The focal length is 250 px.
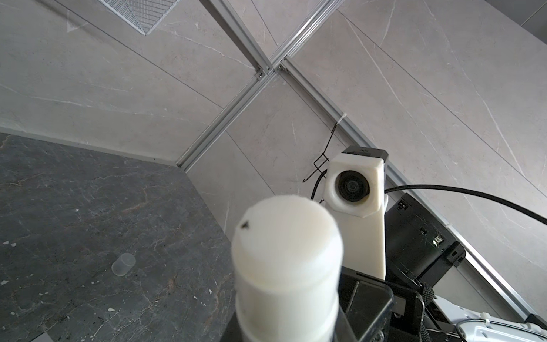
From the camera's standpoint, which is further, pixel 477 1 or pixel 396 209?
pixel 477 1

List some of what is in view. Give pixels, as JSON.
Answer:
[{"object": "small clear cap", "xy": [123, 264]}]

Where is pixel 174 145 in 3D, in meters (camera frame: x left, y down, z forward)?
(0.309, -0.075, 0.811)

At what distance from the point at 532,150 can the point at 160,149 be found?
979 millimetres

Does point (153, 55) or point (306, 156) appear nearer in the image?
point (153, 55)

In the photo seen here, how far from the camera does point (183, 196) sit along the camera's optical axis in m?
0.726

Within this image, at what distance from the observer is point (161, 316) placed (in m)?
0.426

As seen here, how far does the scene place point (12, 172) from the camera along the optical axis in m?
0.412

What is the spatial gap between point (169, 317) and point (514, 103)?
2.852ft

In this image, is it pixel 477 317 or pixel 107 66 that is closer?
pixel 477 317

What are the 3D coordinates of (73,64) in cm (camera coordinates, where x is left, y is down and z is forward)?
(35.9, -17.8, 47.6)

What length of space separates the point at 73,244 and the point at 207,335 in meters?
0.266

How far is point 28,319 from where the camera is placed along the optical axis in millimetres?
304

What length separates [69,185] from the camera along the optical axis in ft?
1.550

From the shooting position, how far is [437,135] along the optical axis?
625 mm

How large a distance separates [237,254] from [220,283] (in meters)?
0.600

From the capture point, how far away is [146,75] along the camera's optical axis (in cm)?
58.2

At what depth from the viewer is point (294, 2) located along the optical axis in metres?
0.696
